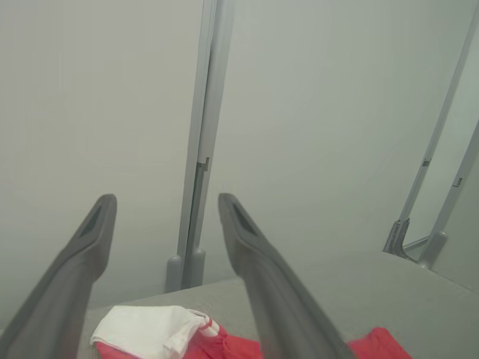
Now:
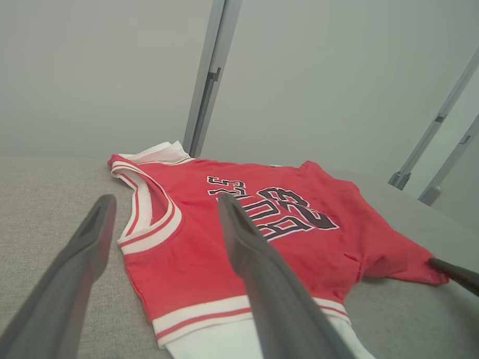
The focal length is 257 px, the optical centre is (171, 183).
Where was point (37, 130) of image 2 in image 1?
[1, 262]
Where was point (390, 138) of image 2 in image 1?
[385, 191]
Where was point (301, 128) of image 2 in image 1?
[299, 199]
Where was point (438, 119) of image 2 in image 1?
[424, 163]
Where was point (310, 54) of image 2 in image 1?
[297, 128]
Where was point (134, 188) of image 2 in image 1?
out of view
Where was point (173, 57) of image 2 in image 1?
[157, 155]
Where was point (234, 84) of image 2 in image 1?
[225, 170]
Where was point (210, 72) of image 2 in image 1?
[199, 162]
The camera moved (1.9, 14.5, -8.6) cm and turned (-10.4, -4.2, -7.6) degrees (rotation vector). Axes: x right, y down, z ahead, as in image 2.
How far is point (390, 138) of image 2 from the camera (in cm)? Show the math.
In image 1: (385, 191)
Lens distortion: too large to triangulate
Depth ≈ 95.1 cm
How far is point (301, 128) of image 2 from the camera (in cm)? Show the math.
In image 1: (299, 199)
Lens distortion: small
With the camera's turn undone = (299, 199) rotated by (10.4, 4.2, 7.6) degrees = (323, 171)
Disparity in y = 171 - 128 = 43 px
Pixels from centre = 171 - 183 = -12 px
Depth = (focal length * move down - pixels from centre * move ahead) / disparity = (257 * 14.5 - (-12) * (-8.6)) / 43 = (3726.5 - 103.2) / 43 = 3623.3 / 43 = 84.3 cm
